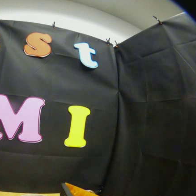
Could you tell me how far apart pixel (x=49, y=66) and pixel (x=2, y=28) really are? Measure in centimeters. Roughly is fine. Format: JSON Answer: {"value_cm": 52}
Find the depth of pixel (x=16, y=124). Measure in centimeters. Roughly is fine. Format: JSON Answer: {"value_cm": 69}
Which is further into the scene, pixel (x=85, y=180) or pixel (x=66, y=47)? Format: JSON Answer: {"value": "pixel (x=66, y=47)"}
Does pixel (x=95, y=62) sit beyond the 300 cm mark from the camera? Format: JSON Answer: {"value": false}
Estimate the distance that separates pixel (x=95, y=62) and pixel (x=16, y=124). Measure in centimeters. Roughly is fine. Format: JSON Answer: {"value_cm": 79}
